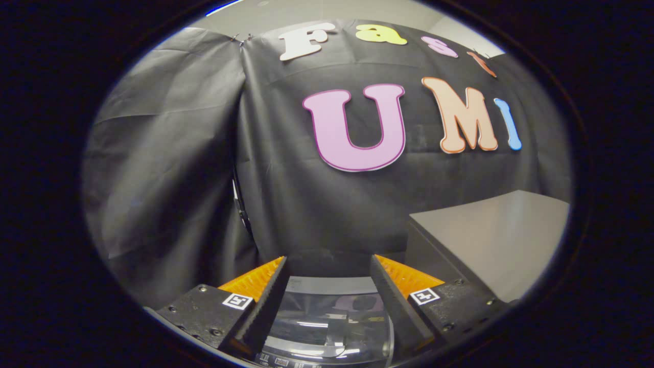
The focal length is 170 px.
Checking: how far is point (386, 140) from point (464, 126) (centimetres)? Just about 27.6cm.
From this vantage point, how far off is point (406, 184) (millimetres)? Roughly 457mm from the viewpoint.
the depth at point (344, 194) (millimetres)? 499mm or so.
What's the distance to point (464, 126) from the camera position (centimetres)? Its depth is about 35.2cm.
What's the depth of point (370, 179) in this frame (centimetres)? 47.7cm, roughly.
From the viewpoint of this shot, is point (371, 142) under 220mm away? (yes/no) No
